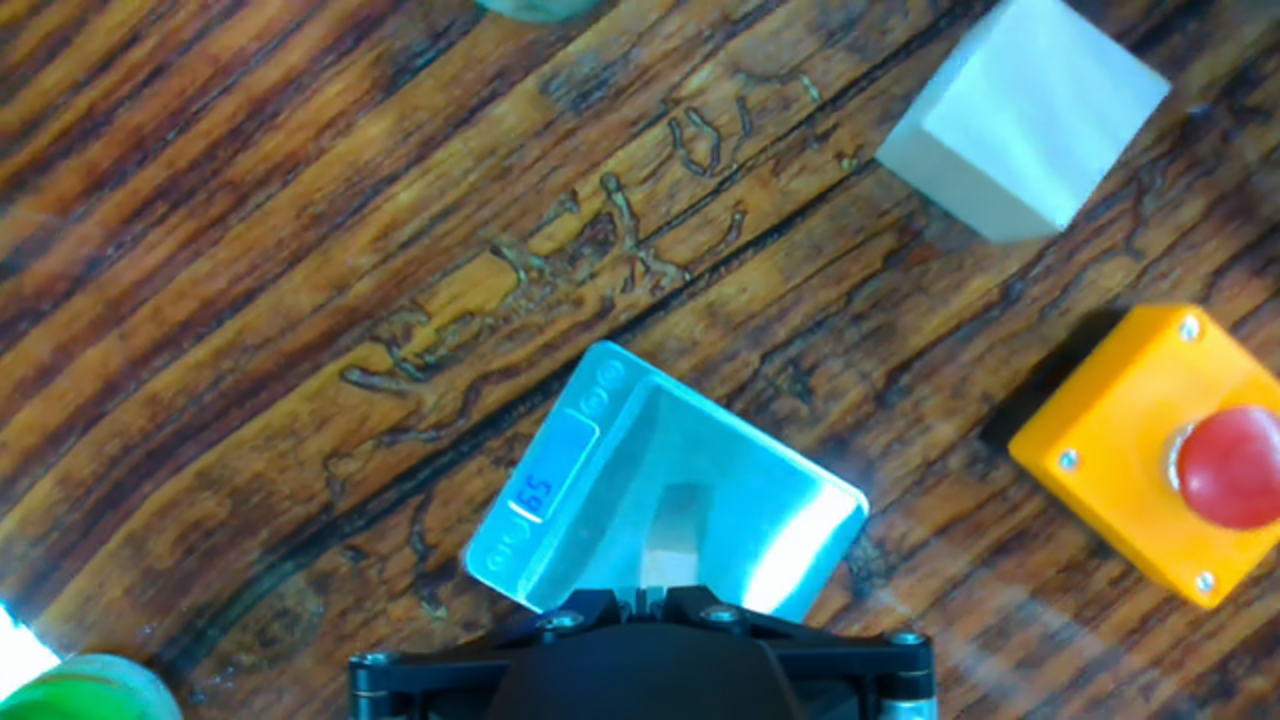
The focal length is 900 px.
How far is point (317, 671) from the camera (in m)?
0.357
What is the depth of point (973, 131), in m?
0.288
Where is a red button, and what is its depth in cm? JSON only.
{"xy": [1229, 457], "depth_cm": 26.8}
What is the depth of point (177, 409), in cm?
35.0
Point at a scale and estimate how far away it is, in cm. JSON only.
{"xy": [655, 499], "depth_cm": 34.5}
